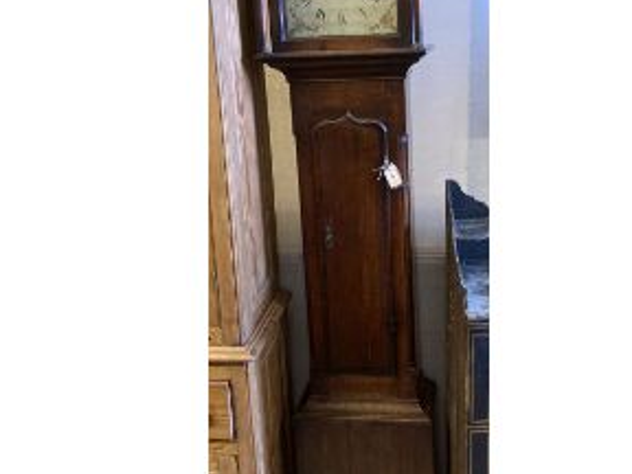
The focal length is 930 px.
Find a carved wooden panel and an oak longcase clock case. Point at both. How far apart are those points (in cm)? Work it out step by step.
Carved wooden panel: at (354, 242), depth ~ 275.1 cm
Oak longcase clock case: at (352, 152), depth ~ 268.4 cm
Offset in the image plane ~ 26.3 cm
Depth offset = 275.1 - 268.4 = 6.7 cm
Straight-line distance = sqrt(offset in the image plane**2 + depth offset**2) = sqrt(26.3**2 + 6.7**2) = 27.1 cm
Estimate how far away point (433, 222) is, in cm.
311.9
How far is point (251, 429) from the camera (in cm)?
266.6
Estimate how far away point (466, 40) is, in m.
2.97
